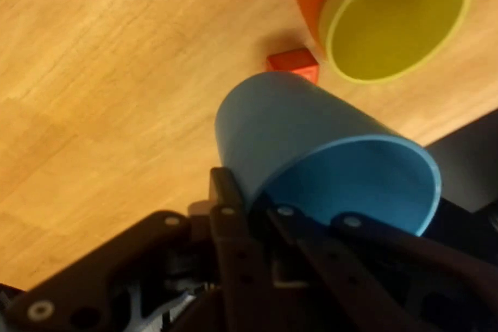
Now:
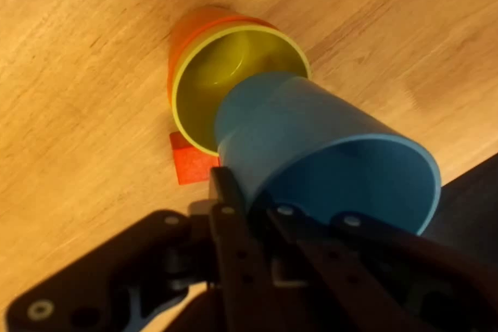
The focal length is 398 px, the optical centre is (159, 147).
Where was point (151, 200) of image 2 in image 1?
hidden
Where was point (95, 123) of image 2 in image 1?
[197, 48]
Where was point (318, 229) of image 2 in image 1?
on the gripper
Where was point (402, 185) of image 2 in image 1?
moved
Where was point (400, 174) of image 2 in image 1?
moved
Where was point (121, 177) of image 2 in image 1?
[214, 99]
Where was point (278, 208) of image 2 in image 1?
on the gripper
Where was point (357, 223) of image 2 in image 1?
on the gripper
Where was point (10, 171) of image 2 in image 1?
[112, 96]
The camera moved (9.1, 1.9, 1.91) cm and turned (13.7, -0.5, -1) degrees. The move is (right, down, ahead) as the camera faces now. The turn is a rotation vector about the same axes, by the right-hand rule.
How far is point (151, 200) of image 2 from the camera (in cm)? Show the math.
Match in image 1: hidden, so can't triangulate
Estimated depth ~ 38.2 cm
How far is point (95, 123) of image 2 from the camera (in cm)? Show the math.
Match in image 1: (197, 48)
Lens distortion: small
Without the rotation = (197, 48) rotated by (-13.7, 0.5, 1) degrees = (200, 146)
Disparity in x = 200 - 95 = 105 px
Pixels from centre = 200 - 159 = 41 px
Depth = (focal length * move right - pixels from centre * move ahead) / disparity = (398 * 9.1 - 41 * 1.91) / 105 = (3621.8 - 78.31) / 105 = 3543.49 / 105 = 33.7 cm
